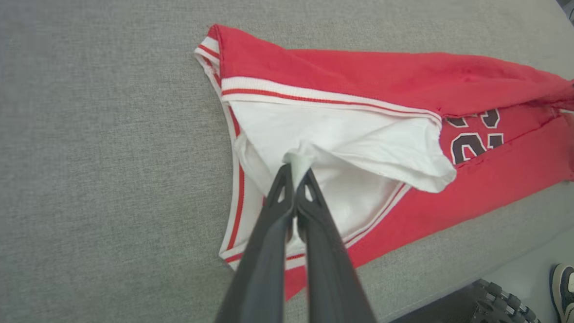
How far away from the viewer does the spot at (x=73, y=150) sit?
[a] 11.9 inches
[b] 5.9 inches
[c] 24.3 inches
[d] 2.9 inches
[b] 5.9 inches
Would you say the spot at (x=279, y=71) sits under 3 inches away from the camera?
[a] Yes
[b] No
[b] No
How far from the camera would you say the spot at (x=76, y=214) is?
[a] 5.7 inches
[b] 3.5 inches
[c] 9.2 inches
[a] 5.7 inches
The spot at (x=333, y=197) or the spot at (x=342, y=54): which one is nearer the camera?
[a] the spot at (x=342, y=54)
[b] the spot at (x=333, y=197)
[b] the spot at (x=333, y=197)
